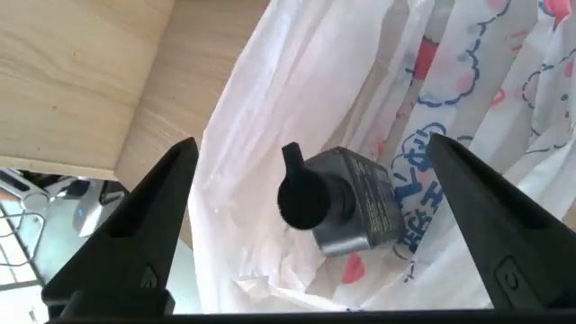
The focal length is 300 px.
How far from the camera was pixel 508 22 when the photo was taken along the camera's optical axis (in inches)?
8.95

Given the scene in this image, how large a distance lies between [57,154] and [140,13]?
0.254m

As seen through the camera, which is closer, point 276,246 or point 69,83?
point 276,246

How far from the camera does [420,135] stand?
0.248 m

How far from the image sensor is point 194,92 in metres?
0.432

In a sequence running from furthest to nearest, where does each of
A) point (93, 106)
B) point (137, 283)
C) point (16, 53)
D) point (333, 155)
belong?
point (93, 106) > point (16, 53) > point (333, 155) > point (137, 283)

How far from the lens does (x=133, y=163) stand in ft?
1.602

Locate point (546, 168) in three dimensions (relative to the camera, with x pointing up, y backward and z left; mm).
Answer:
(-5, -172, -153)

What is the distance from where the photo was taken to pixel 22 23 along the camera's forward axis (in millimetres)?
371

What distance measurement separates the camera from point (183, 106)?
44.0 cm

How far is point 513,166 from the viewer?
0.646ft

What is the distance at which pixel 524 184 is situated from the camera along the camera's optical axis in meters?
0.177

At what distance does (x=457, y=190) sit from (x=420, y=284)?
119mm

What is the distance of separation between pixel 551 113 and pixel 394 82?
0.114 m

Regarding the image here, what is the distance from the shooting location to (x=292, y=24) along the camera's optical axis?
0.607ft

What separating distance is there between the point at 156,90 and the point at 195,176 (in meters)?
0.372

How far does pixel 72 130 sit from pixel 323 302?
453mm

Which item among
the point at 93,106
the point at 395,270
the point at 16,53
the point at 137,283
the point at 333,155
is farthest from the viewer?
the point at 93,106

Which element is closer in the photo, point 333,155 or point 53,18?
point 333,155

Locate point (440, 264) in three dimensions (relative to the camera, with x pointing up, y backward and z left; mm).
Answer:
(-68, -190, -100)

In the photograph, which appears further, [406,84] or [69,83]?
[69,83]

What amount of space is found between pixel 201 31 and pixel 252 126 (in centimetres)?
33.5

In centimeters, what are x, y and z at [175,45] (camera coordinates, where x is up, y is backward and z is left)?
(18.7, -47.8, 18.2)
